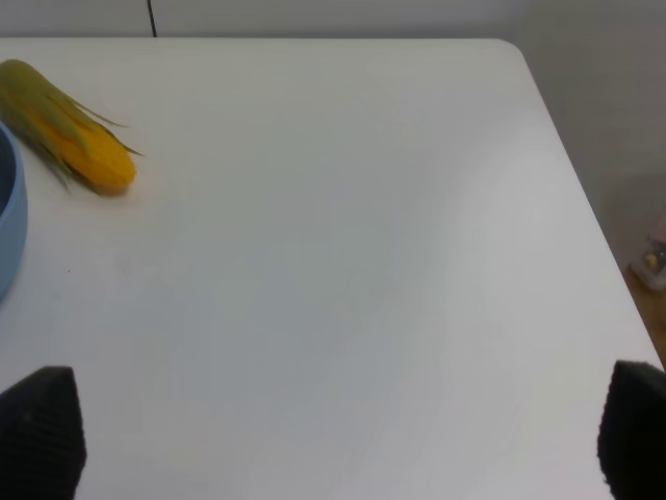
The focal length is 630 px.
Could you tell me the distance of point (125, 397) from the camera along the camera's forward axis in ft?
1.36

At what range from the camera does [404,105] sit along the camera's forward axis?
0.63m

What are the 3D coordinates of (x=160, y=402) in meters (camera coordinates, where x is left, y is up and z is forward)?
(0.113, -0.098, 0.412)

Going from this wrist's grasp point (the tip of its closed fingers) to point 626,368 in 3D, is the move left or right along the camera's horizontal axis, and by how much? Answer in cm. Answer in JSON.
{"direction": "right", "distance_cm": 4.9}

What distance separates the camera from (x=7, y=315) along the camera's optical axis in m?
0.45

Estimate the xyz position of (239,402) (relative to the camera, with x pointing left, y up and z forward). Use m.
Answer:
(0.062, -0.099, 0.415)

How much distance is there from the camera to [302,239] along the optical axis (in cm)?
50.9

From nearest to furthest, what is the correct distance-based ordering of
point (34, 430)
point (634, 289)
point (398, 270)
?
point (34, 430)
point (398, 270)
point (634, 289)

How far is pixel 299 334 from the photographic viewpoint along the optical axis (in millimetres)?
450

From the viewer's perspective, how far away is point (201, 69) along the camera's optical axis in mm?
646

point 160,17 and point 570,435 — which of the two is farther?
point 160,17

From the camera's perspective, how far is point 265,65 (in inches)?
25.89

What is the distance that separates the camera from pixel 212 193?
21.07 inches

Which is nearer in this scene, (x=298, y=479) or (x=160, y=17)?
(x=298, y=479)

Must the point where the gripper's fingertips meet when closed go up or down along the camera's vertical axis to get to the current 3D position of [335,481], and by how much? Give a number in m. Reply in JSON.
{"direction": "down", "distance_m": 0.110}

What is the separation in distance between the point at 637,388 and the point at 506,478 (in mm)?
312

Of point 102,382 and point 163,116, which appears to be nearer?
point 102,382

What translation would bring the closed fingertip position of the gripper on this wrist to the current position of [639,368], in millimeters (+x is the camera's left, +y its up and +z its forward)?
(-51, 9, -7)

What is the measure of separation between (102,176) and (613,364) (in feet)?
1.33

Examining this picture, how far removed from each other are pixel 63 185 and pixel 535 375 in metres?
0.40

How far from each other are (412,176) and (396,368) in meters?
0.20

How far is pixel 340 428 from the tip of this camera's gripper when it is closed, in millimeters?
299

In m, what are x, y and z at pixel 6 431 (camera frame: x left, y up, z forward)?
(0.048, -0.026, 0.094)

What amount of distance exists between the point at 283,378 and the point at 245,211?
0.515ft

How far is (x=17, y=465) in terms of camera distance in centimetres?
9.6

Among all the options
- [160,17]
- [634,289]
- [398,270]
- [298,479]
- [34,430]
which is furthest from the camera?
[634,289]

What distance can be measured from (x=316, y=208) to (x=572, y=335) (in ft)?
0.73
